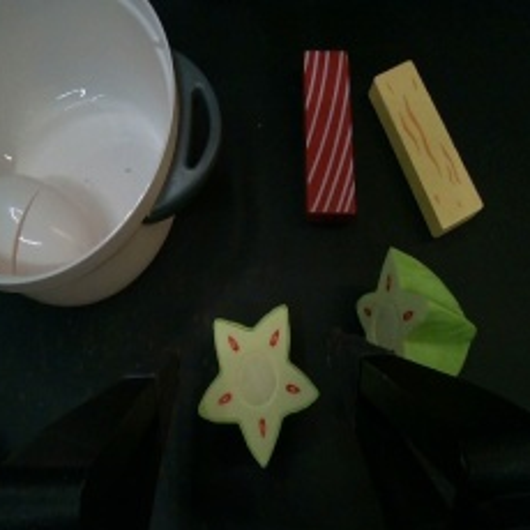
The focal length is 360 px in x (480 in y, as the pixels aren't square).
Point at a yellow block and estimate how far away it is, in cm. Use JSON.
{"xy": [445, 194], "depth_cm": 19.3}
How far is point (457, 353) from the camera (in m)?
0.163
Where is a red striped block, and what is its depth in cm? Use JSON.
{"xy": [328, 86], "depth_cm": 20.5}
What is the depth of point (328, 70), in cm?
20.7
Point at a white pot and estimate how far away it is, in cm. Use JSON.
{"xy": [91, 102], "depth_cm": 20.2}
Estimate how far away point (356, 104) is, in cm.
21.4
